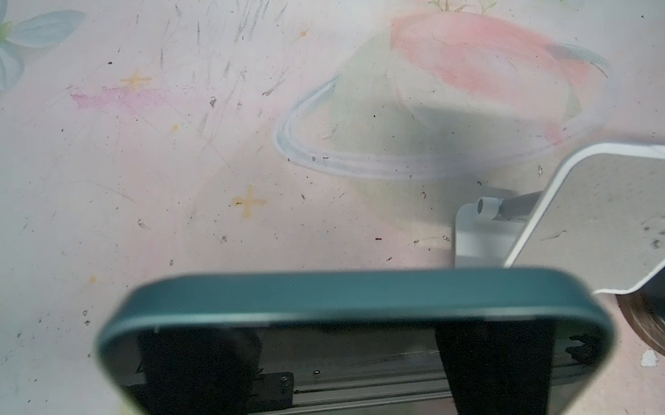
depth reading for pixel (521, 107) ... 23.6 centimetres
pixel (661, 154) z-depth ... 9.0 centimetres
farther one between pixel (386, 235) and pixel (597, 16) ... pixel (597, 16)
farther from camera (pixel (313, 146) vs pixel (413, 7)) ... pixel (413, 7)
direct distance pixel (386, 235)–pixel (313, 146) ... 8.2 centimetres
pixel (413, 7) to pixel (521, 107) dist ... 11.9 centimetres
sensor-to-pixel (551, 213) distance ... 10.7 centimetres
